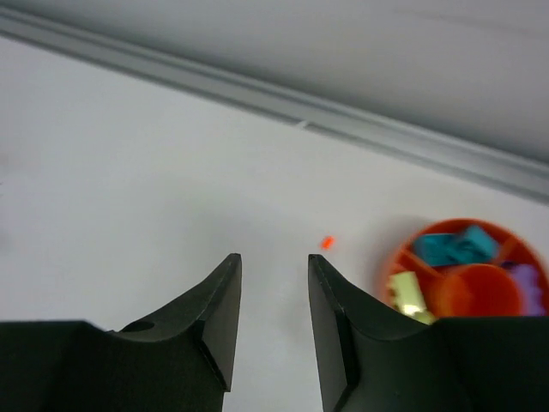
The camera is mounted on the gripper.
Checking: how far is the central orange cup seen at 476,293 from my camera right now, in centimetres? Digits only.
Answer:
32.0
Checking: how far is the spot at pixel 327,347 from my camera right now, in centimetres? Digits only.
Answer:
9.6
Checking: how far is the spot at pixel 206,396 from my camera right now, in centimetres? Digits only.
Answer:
7.4
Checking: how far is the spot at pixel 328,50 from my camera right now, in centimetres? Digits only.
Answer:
36.4
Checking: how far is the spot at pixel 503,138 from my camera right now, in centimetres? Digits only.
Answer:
39.6
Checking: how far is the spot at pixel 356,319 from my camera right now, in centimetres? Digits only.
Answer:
7.5
